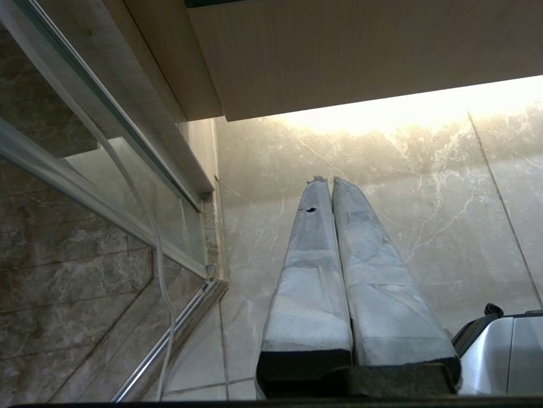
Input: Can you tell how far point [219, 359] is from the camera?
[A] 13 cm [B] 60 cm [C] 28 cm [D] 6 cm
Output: [B]
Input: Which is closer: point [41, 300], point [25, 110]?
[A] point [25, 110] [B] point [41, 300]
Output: [A]
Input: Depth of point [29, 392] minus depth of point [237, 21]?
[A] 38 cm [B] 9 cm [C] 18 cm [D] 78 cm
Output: [C]
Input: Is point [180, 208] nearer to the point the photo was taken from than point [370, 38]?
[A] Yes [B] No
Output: [B]
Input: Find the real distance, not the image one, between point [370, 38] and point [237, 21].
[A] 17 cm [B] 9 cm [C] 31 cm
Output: [A]
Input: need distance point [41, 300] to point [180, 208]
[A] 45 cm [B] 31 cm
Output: [B]
